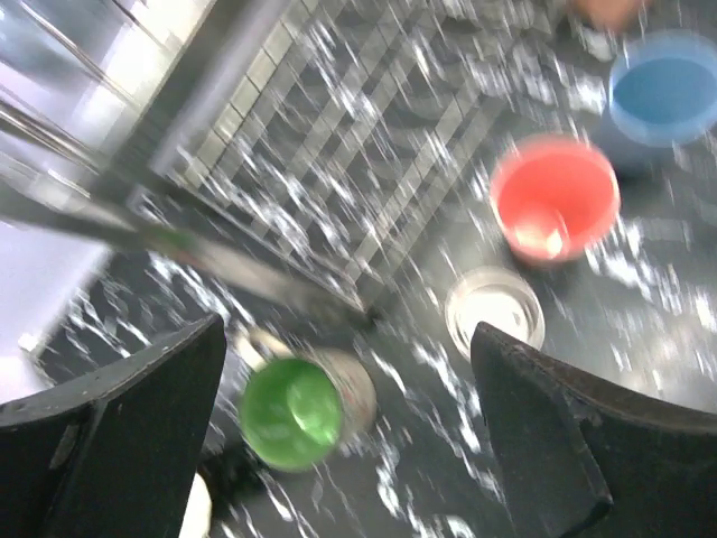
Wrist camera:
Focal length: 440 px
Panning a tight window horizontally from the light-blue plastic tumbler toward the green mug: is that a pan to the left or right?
Left.
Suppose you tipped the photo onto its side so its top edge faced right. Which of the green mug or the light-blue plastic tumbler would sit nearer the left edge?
The green mug.
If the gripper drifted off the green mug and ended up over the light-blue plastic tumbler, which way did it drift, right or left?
Right.
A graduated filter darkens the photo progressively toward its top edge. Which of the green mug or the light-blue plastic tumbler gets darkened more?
The light-blue plastic tumbler.
